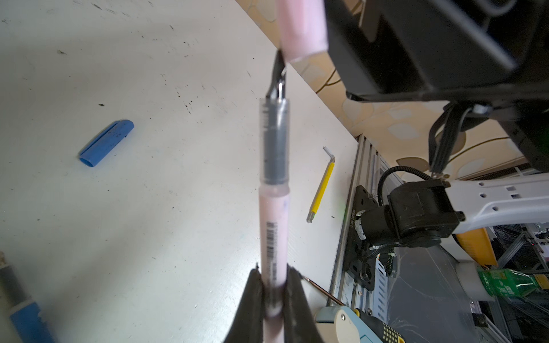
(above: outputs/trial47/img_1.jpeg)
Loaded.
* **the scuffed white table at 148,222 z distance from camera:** 19.3cm
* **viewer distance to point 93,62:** 22.3cm
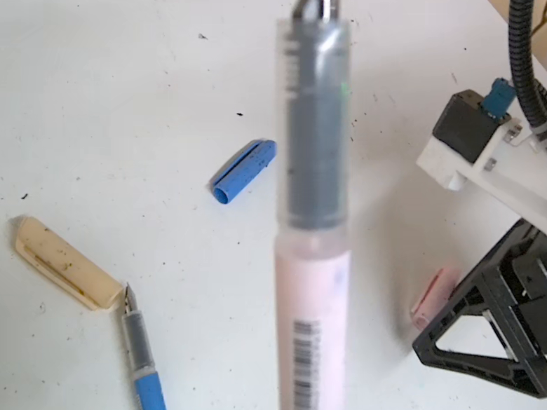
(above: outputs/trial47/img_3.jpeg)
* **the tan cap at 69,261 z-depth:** 24.3cm
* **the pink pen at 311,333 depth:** 7.0cm
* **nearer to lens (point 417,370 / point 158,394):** point 158,394
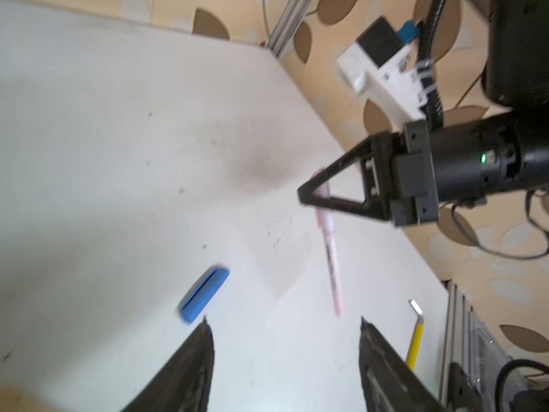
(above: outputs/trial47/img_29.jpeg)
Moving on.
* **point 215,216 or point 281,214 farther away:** point 281,214
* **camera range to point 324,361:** 26.6cm
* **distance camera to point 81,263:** 19.5cm
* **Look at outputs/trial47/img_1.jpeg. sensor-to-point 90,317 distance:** 14.8cm
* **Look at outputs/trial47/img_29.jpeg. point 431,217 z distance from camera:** 14.2cm
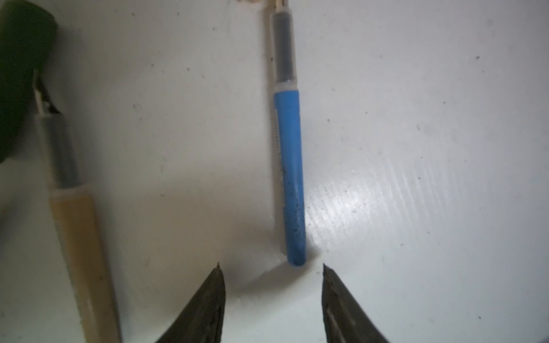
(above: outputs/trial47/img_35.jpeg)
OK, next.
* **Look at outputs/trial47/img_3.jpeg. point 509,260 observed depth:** 23.4cm
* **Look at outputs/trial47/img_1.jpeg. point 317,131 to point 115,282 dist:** 40.9cm
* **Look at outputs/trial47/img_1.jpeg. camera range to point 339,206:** 38.4cm
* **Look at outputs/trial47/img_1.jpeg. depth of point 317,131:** 44.8cm
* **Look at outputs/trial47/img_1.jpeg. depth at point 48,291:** 14.1cm
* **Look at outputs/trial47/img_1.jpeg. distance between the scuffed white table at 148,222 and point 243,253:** 10.9cm
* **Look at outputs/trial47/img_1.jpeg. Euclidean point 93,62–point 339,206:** 42.0cm
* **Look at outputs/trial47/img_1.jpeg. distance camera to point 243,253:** 23.5cm
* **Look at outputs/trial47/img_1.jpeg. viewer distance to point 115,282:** 16.3cm
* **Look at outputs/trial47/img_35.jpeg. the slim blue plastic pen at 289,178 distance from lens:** 8.9cm
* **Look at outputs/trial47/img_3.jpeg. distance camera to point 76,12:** 32.5cm
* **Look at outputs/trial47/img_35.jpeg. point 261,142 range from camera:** 9.3cm
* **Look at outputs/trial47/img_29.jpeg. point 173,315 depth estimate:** 21.0cm
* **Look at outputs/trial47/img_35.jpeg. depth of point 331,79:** 9.3cm
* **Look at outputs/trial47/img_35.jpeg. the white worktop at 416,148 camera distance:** 10.4cm
